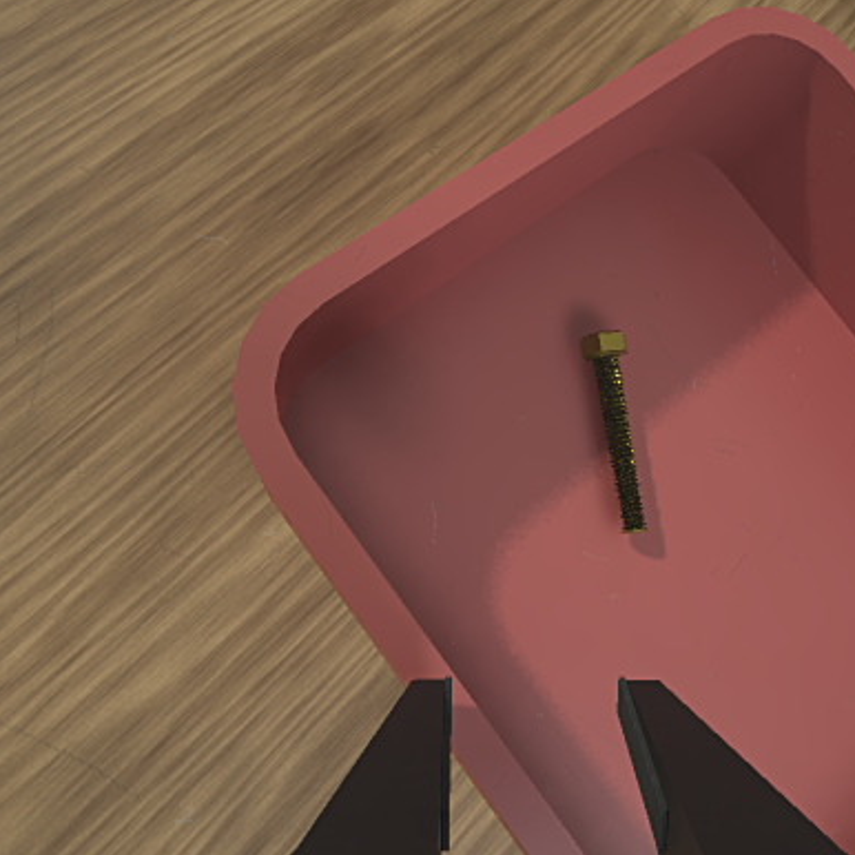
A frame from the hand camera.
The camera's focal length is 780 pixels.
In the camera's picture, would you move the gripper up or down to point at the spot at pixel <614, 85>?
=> up
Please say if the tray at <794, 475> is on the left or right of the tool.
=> right
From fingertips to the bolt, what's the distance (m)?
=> 0.072 metres
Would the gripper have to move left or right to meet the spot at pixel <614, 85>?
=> right
